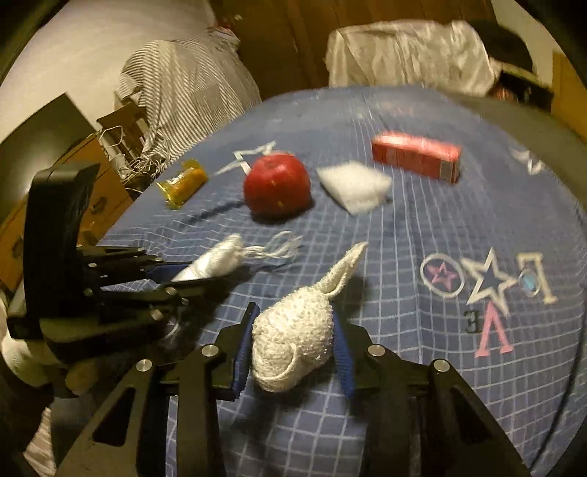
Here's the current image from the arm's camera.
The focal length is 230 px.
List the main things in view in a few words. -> Grippers, knitted bundles, red rounded object, white packet, red box, gold item, patterned cover, striped cloth
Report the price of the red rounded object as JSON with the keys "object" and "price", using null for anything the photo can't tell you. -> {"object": "red rounded object", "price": null}
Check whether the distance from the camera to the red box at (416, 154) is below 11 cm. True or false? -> false
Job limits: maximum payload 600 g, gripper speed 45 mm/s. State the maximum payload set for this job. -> 600 g
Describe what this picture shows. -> A black gripper is at an off-white knitted bundle on a blue patterned cover, with several small items lying beyond it and a second black gripper at the left.
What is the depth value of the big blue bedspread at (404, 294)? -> 14.4 cm
